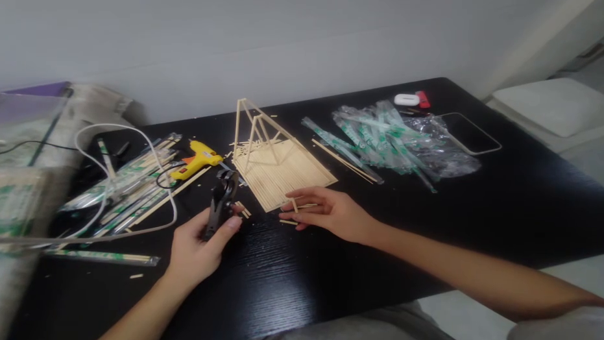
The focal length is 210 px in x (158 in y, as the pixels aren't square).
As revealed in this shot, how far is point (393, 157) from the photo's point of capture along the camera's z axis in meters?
0.433

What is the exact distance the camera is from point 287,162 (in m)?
0.432

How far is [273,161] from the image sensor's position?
0.436 metres

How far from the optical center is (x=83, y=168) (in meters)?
0.443

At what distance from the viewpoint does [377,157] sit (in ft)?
1.403

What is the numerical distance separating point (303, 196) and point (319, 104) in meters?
0.351

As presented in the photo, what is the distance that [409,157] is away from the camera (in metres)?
0.424

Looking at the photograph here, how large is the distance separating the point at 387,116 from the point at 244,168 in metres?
0.363

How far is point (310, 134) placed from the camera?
21.04 inches

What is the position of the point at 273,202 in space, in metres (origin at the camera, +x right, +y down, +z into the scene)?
(-0.054, 0.080, 0.385)

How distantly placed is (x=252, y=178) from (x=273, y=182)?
4.5 centimetres

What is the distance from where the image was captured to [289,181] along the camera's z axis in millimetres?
409

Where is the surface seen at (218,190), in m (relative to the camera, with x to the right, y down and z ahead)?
(-0.097, 0.032, 0.239)

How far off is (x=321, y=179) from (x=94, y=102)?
68.2cm

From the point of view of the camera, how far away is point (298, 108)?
53.9 cm

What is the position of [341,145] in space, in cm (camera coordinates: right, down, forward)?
(8.7, -7.1, 45.9)
